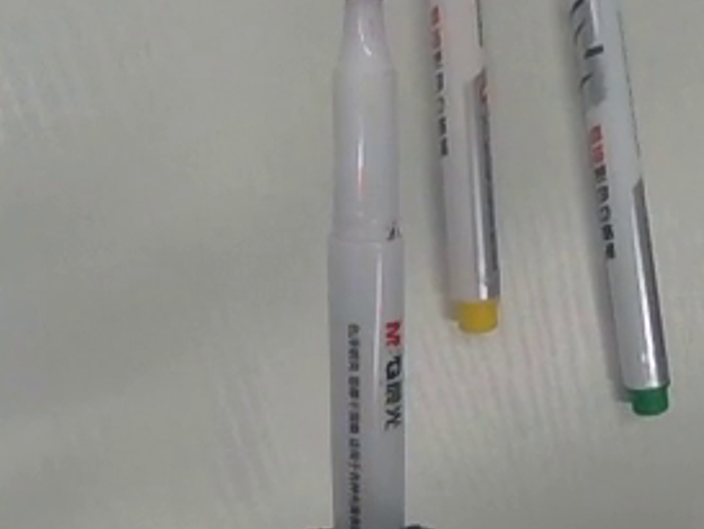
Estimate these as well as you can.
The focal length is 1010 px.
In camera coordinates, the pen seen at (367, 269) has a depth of 122 mm.
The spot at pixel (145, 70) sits 203 mm from the camera.
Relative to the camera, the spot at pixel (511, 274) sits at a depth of 224 mm.
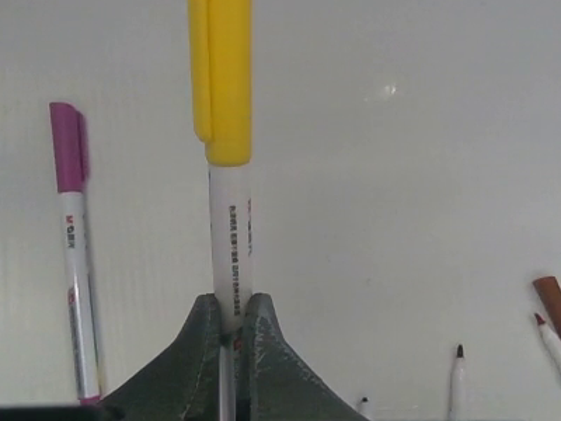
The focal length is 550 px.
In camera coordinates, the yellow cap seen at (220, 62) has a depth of 113 mm.
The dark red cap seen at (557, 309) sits 311 mm from the camera.
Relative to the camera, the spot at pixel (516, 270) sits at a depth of 315 mm.
